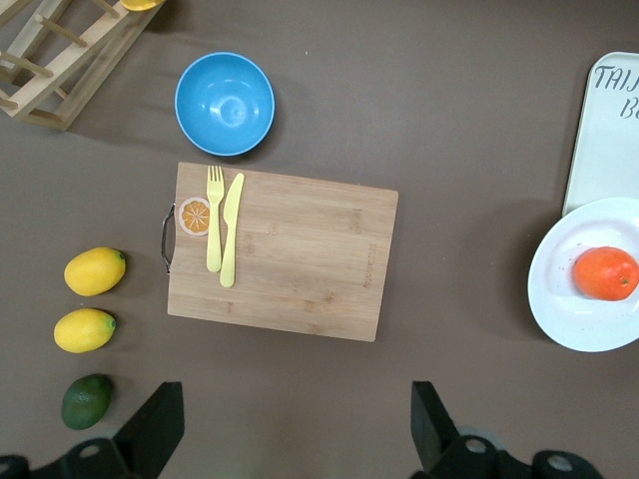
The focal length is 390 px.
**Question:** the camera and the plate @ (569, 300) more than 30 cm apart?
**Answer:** Yes.

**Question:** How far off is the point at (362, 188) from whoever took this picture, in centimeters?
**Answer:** ~56.8 cm.

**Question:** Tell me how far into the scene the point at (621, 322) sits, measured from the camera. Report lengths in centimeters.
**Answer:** ~60.6 cm.

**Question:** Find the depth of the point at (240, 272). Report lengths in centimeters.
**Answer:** ~58.9 cm.

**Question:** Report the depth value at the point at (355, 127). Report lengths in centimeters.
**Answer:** ~57.0 cm.

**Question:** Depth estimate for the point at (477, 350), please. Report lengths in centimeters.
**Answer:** ~62.0 cm.

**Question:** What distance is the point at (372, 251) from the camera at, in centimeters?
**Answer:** ~58.1 cm.

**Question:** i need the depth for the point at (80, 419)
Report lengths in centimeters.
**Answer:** ~57.8 cm.

